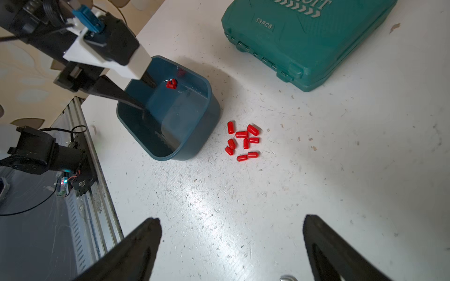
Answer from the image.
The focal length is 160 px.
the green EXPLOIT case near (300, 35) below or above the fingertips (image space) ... above
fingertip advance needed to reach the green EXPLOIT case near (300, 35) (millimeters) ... 224
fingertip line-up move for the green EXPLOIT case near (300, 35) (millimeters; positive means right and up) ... [110, 111]
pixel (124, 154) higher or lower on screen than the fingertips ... higher
